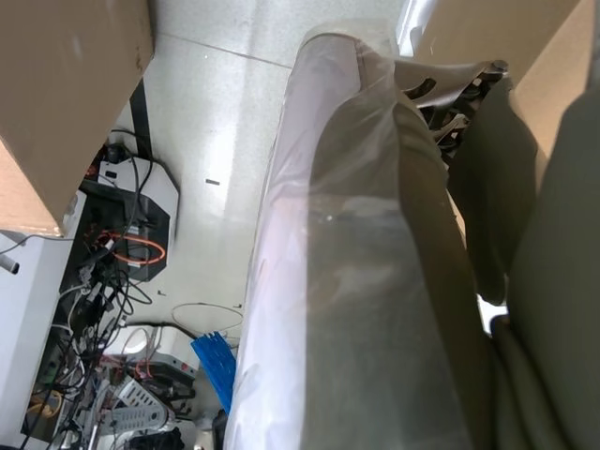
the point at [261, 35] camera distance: 68.8 cm
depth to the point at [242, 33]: 69.1 cm
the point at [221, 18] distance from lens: 67.4 cm
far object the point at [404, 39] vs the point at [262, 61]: the point at [262, 61]
